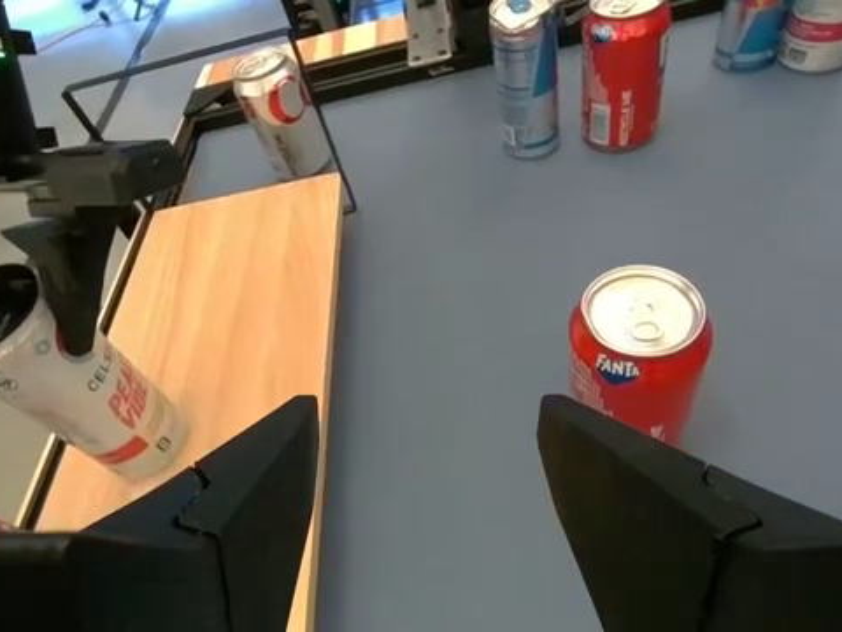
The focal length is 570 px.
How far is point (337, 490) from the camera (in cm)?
38.2
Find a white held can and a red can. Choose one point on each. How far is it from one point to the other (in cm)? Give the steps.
White held can: pixel (74, 387), depth: about 28.5 cm
Red can: pixel (637, 353), depth: about 25.2 cm
Offset across the image: about 26.9 cm
Depth offset = 28.5 - 25.2 = 3.3 cm
Total distance = sqrt(offset across the image^2 + depth offset^2) = sqrt(26.9^2 + 3.3^2) = 27.1 cm
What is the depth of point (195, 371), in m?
0.418
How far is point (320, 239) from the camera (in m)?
0.473
